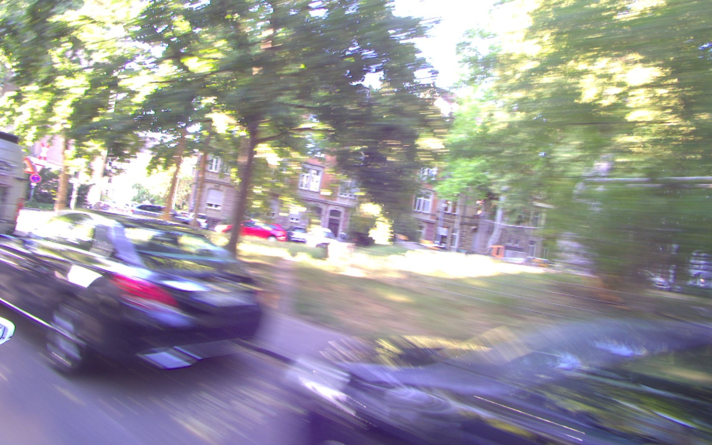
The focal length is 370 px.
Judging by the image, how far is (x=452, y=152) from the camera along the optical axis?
5747 millimetres

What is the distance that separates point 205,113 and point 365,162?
289 cm

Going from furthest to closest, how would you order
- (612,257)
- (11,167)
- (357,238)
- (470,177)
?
1. (470,177)
2. (357,238)
3. (11,167)
4. (612,257)

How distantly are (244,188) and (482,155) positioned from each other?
250 inches

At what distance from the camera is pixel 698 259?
6.50 meters

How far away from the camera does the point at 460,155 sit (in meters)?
5.85

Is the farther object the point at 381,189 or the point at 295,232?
the point at 295,232

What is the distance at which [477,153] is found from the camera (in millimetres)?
5960

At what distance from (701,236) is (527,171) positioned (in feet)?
8.81

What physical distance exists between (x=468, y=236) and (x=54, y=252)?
1782 inches

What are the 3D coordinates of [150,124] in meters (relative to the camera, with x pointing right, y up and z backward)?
(-3.64, 1.83, -6.44)

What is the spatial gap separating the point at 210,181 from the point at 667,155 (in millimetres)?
37465

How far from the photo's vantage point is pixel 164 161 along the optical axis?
1779 centimetres

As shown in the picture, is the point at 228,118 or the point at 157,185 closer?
the point at 228,118

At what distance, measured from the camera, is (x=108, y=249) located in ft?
10.8

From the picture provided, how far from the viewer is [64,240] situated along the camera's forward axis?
381cm

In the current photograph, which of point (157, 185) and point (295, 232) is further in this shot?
point (157, 185)

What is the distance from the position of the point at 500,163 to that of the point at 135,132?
688 cm

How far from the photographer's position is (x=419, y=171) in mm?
7845

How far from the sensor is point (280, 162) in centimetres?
1307

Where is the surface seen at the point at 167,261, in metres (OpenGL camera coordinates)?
(-1.80, -0.26, -3.47)

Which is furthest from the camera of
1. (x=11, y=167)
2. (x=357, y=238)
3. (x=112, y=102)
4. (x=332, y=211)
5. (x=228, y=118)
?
(x=332, y=211)

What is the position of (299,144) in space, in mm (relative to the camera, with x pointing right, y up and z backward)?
(-939, 1381, -5938)
